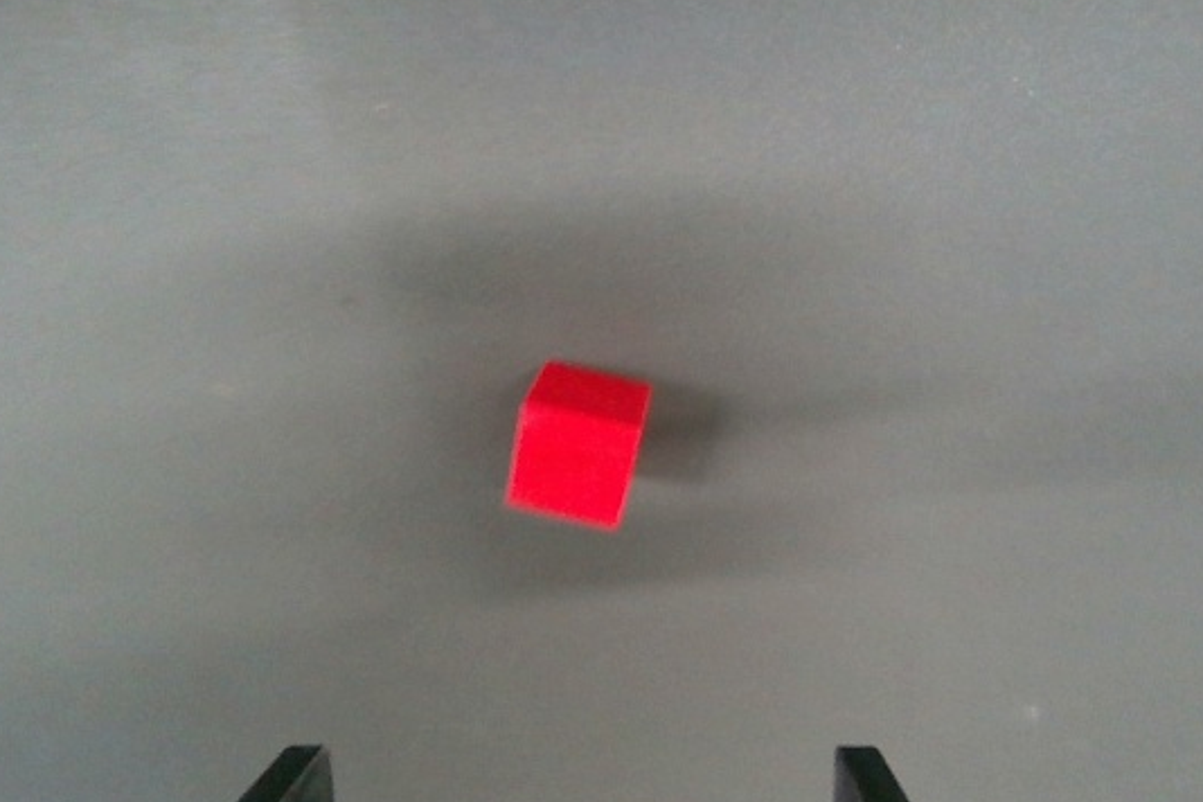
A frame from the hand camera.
width of the red cube in scene	1.4 inches
the red cube z distance from camera	9.8 inches
